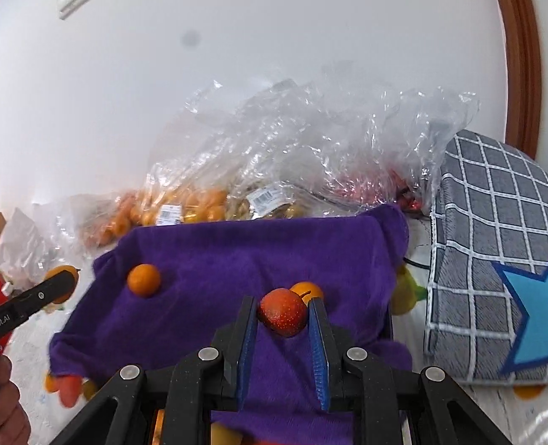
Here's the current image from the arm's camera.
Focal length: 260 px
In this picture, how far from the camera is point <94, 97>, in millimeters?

382

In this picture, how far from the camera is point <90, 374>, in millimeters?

174

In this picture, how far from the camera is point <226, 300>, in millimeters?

250

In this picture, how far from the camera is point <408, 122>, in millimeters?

225

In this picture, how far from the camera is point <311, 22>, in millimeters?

310

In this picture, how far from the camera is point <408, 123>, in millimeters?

225

